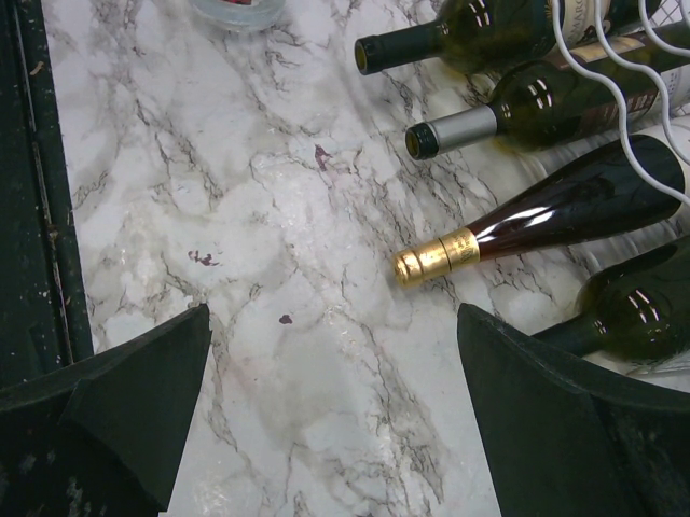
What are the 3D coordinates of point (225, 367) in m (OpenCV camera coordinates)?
(-0.090, 0.078, 0.311)

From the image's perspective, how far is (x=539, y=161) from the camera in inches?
15.00

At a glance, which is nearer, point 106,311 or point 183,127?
point 106,311

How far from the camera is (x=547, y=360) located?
0.303 feet

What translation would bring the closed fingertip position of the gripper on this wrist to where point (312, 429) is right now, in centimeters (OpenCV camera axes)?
(-2.0, 10.1, 15.3)

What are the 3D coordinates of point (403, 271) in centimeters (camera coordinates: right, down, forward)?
(4.1, 0.8, 31.4)

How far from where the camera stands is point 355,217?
35.9 cm

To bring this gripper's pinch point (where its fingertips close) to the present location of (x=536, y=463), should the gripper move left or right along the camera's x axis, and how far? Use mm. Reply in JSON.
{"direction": "right", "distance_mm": 45}

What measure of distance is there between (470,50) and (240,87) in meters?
0.21

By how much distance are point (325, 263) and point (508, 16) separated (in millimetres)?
257

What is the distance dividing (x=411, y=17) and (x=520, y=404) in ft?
1.47

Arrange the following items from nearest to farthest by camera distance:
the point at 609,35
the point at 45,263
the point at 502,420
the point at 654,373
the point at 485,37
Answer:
the point at 502,420 → the point at 654,373 → the point at 45,263 → the point at 485,37 → the point at 609,35

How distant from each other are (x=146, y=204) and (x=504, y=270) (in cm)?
30.3

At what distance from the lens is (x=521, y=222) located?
31.9cm

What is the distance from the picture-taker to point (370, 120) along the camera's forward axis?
1.284 feet

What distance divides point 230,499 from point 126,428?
22.8 centimetres

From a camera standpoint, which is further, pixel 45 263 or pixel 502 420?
pixel 45 263

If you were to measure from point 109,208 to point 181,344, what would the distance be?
269mm

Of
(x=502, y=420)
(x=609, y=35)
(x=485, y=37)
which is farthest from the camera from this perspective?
(x=609, y=35)

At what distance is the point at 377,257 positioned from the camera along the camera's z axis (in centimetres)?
34.8

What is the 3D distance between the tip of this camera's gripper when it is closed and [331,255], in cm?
19.8

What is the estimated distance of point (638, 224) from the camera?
325mm

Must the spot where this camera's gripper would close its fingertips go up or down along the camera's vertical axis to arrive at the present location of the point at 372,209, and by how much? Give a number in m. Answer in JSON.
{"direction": "up", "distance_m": 0.064}

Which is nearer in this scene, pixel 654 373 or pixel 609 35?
pixel 654 373

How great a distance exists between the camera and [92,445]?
0.268 feet

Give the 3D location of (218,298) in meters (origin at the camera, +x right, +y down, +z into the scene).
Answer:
(-0.100, 0.029, 0.326)

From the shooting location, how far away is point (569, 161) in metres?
0.37
